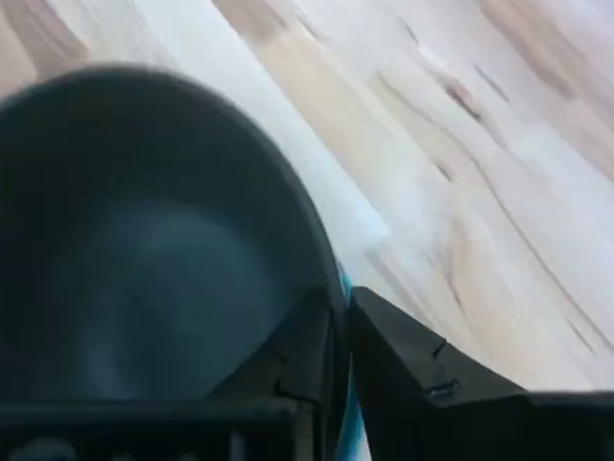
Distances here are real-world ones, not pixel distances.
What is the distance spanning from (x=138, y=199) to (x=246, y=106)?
5.97 inches

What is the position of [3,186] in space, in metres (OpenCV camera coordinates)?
(-0.100, -0.014, 0.144)

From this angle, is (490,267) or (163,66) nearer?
(490,267)

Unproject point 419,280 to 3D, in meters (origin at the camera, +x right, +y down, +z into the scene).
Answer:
(0.062, 0.027, 0.254)

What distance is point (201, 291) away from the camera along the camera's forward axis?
155 mm

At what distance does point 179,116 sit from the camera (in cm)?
13.9

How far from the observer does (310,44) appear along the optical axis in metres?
0.292

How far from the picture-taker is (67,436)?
34 millimetres

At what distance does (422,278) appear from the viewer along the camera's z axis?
254mm

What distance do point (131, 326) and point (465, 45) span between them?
246 mm

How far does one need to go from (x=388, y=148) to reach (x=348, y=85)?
0.049 m

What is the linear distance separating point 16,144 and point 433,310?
20.8 centimetres

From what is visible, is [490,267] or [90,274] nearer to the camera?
[90,274]

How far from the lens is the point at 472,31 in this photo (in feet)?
0.910

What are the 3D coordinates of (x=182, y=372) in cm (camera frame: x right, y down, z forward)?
(-4.3, 4.8, 15.3)

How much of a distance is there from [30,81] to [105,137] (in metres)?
0.234

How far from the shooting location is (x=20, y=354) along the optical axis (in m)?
0.151

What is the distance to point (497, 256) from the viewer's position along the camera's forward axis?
0.821 ft

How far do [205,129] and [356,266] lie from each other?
144 millimetres

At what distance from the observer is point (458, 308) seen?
0.814ft

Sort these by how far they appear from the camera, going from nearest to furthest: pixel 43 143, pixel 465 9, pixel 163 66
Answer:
pixel 43 143, pixel 465 9, pixel 163 66

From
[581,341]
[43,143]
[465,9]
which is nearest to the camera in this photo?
[43,143]

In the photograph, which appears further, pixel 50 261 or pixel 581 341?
pixel 581 341
